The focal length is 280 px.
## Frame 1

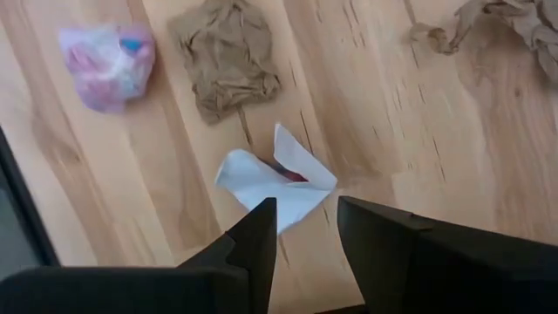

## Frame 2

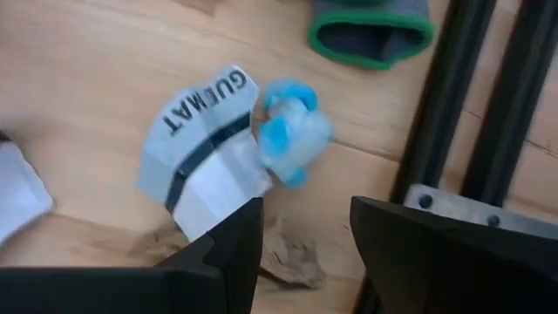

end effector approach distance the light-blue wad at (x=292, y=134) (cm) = 6.0
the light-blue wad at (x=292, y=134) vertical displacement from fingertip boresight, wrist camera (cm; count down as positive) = -1.2
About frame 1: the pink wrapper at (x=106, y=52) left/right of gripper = left
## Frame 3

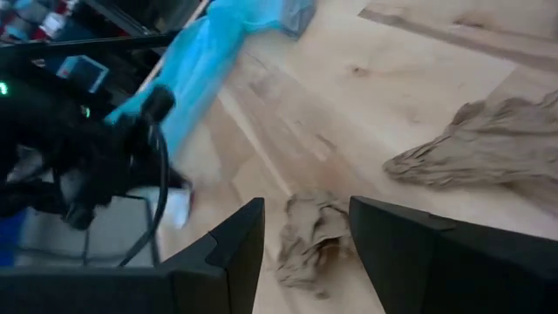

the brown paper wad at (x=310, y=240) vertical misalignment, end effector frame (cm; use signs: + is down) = 6.4
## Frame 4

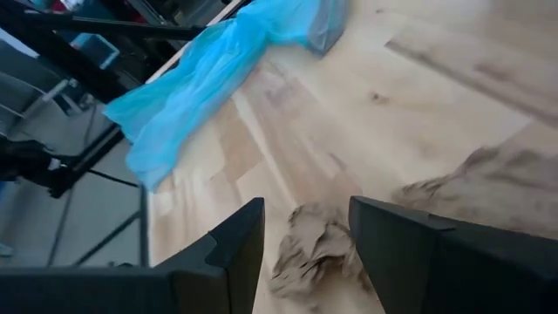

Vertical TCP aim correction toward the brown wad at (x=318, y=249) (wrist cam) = down
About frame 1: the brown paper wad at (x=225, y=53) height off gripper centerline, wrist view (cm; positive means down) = -5.5
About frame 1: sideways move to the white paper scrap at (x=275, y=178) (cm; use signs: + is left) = 1.4
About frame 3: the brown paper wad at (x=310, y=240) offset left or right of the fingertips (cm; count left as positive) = -1.0
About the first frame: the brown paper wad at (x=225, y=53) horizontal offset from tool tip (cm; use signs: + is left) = 4.6
